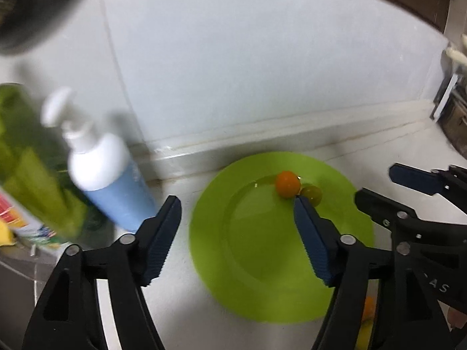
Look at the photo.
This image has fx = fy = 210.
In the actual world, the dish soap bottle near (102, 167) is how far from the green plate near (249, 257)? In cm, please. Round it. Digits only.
17
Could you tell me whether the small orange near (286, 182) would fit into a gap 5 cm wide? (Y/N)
Y
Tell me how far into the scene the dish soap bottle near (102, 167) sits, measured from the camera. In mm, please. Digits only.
137
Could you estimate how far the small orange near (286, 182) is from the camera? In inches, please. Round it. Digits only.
9
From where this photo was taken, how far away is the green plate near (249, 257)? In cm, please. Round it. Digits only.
20
